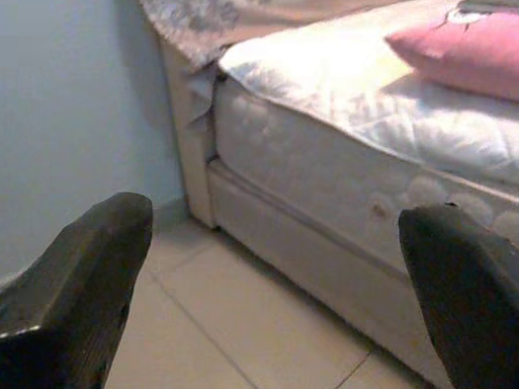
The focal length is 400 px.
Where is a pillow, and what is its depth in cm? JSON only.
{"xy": [499, 54], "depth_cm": 51.8}
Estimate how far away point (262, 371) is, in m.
0.85
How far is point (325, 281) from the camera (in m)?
0.89
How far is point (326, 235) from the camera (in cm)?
83.1
